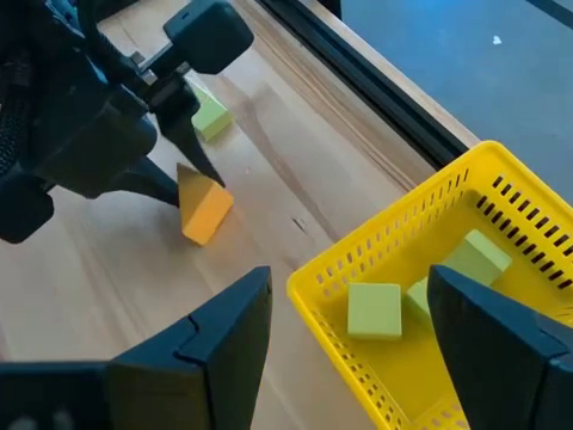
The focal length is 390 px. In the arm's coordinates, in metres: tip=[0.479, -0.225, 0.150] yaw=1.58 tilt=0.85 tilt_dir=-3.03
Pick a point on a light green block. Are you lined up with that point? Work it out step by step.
Light green block: at (373, 298)
Spot straight below the gripper: (361, 357)
Gap right in the picture ≈ 0.008 m
Gap up in the picture ≈ 0.029 m
Picture right, in the arm's axes = (cos(yaw), sin(yaw)) = (cos(1.58), sin(1.58)) = (-0.009, 1.000)
Picture up, in the arm's axes = (-sin(yaw), cos(yaw)) = (-1.000, -0.009)
Move = gap right × picture right + gap up × picture up = 0.008 × (-0.009, 1.000) + 0.029 × (-1.000, -0.009) = (-0.029, 0.008) m
New position = tip + move = (0.479, -0.225) + (-0.029, 0.008) = (0.450, -0.217) m
Length of the move = √((-0.029)² + 0.008²) = 0.030 m
Lined up (within 0.02 m)? 0.030 ≥ 0.02, so no
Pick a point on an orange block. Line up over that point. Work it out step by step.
Orange block: at (205, 197)
Spot straight below the gripper: (361, 357)
Gap right in the picture ≈ -0.105 m
Gap up in the picture ≈ 0.105 m
Picture right, in the arm's axes = (cos(yaw), sin(yaw)) = (cos(1.58), sin(1.58)) = (-0.009, 1.000)
Picture up, in the arm's axes = (-sin(yaw), cos(yaw)) = (-1.000, -0.009)
Move = gap right × picture right + gap up × picture up = -0.105 × (-0.009, 1.000) + 0.105 × (-1.000, -0.009) = (-0.104, -0.106) m
New position = tip + move = (0.479, -0.225) + (-0.104, -0.106) = (0.375, -0.331) m
Length of the move = √((-0.104)² + (-0.106)²) = 0.148 m
Lined up to begin with (within 0.02 m)? 0.148 ≥ 0.02, so no
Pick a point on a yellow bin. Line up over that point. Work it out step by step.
Yellow bin: at (571, 276)
Spot straight below the gripper: (361, 357)
Gap right in the picture ≈ 0.126 m
Gap up in the picture ≈ 0.042 m
Picture right, in the arm's axes = (cos(yaw), sin(yaw)) = (cos(1.58), sin(1.58)) = (-0.009, 1.000)
Picture up, in the arm's axes = (-sin(yaw), cos(yaw)) = (-1.000, -0.009)
Move = gap right × picture right + gap up × picture up = 0.126 × (-0.009, 1.000) + 0.042 × (-1.000, -0.009) = (-0.043, 0.126) m
New position = tip + move = (0.479, -0.225) + (-0.043, 0.126) = (0.436, -0.099) m
Length of the move = √((-0.043)² + 0.126²) = 0.133 m
Lined up to begin with (within 0.02 m)? 0.133 ≥ 0.02, so no
